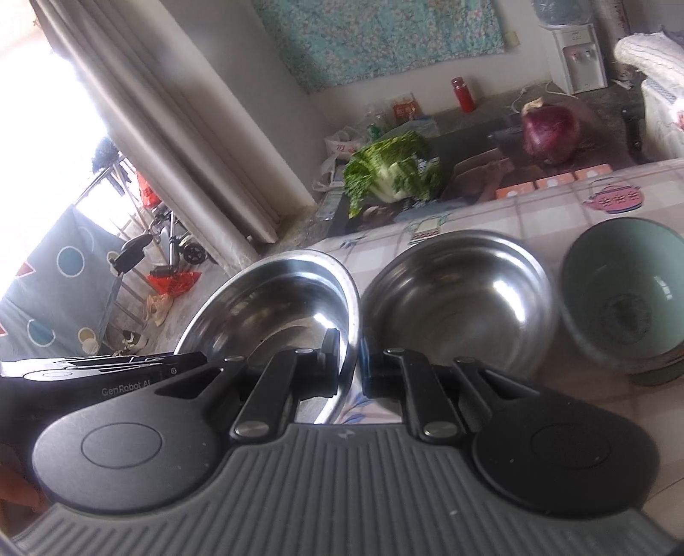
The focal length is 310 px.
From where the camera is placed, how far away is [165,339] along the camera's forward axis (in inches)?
66.17

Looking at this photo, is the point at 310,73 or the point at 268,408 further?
the point at 310,73

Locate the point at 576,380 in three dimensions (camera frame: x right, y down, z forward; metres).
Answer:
(0.163, 0.086, 0.172)

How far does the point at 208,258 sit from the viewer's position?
2095mm

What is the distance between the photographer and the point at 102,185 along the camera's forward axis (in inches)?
75.43

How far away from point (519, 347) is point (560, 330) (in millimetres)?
40

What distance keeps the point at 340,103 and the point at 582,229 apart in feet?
6.079

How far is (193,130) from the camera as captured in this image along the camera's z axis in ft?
4.493

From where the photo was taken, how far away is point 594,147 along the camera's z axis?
0.358 metres

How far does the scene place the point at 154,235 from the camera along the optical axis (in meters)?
1.816

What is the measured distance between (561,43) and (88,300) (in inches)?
124.60

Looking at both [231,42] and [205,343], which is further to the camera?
[231,42]

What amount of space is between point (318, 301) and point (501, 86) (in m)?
1.888

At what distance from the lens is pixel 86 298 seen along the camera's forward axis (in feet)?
5.367

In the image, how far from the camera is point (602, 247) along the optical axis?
179mm

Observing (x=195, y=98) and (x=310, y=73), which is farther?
(x=310, y=73)

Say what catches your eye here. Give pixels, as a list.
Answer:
- green bowl (629, 300)

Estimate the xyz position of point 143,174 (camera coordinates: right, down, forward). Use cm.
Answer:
(-96.7, -40.3, 126.5)
